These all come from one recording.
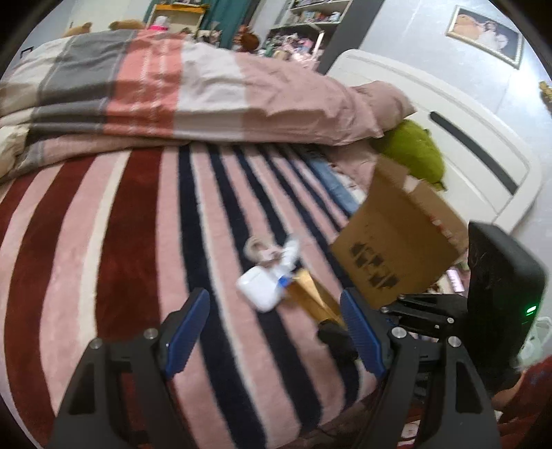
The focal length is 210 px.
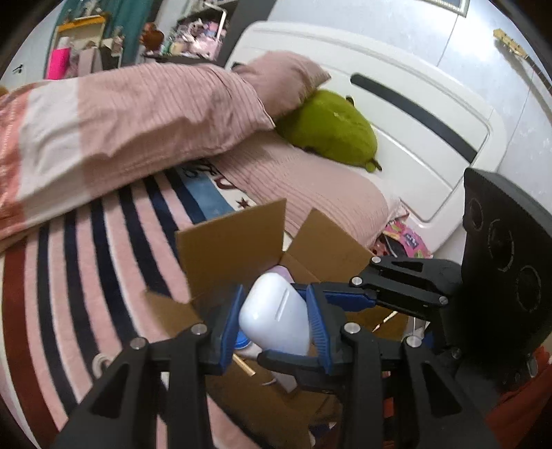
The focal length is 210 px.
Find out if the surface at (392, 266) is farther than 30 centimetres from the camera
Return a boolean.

False

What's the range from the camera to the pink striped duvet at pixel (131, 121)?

29.6 centimetres

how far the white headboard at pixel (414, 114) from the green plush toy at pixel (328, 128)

32.0 centimetres

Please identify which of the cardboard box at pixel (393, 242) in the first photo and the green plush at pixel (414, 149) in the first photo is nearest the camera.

The cardboard box

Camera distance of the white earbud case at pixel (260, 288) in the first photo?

23.2 centimetres

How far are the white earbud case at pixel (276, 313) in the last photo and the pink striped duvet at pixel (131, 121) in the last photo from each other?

42.8 centimetres

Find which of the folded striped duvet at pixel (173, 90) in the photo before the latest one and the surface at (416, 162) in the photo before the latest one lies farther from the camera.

The surface at (416, 162) in the photo before the latest one

